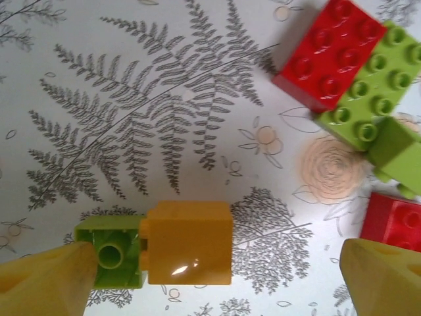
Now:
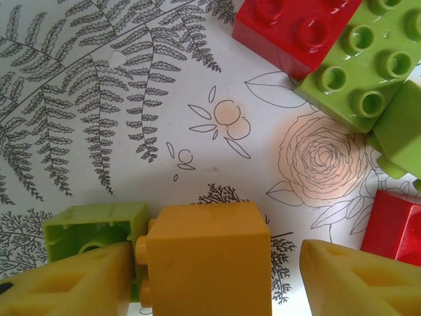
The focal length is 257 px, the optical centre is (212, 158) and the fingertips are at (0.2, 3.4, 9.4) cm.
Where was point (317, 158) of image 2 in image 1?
[329, 169]
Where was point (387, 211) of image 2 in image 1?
[378, 207]
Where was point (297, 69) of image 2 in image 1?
[317, 106]
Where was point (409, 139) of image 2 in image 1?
[393, 156]
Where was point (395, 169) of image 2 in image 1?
[384, 176]
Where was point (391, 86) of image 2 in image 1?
[379, 120]
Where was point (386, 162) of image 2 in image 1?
[378, 172]
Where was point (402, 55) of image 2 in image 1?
[387, 101]
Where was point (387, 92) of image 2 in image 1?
[377, 124]
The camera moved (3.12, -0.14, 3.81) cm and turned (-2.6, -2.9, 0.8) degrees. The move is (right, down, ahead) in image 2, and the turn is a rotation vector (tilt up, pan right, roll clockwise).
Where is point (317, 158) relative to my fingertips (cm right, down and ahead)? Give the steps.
In image 1: (329, 169)
Lens distortion: small
Without the rotation = (329, 169) rotated by (2.6, 2.9, -0.8) degrees = (345, 156)
Parallax in x = 345 - 317 = 28 px
Pixels from centre = 345 - 212 = 133 px
Depth = (focal length * move right - pixels from centre * move ahead) / parallax = (257 * 3.12 - 133 * 3.81) / 28 = (801.84 - 506.73) / 28 = 295.11 / 28 = 10.5 cm
Right of the camera = (x - centre x) * depth / focal length = (317 - 212) * 10.5 / 257 = 4.3 cm
Down from the camera = (y - centre y) * depth / focal length = (158 - 158) * 10.5 / 257 = 0.0 cm
From the fingertips = (right, down, depth) - fingertips = (4.3, 0.0, 10.5) - (0.2, 3.4, 9.4) = (4.1, -3.4, 1.1) cm
Would the fingertips close on that exact spot? no
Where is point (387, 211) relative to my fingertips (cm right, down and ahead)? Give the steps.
In image 1: (378, 207)
Lens distortion: small
Without the rotation = (378, 207) rotated by (2.6, 2.9, -0.8) degrees = (396, 194)
Parallax in y = 194 - 211 = -17 px
Pixels from centre = 194 - 158 = 36 px
Depth = (focal length * move down - pixels from centre * move ahead) / parallax = (257 * (-0.14) - 36 * 3.81) / (-17) = (-35.98 - 137.16) / (-17) = -173.14 / (-17) = 10.2 cm
Right of the camera = (x - centre x) * depth / focal length = (387 - 212) * 10.2 / 257 = 6.9 cm
Down from the camera = (y - centre y) * depth / focal length = (211 - 158) * 10.2 / 257 = 2.1 cm
From the fingertips = (right, down, depth) - fingertips = (6.9, 2.1, 10.2) - (0.2, 3.4, 9.4) = (6.7, -1.3, 0.8) cm
Would the fingertips close on that exact spot? no
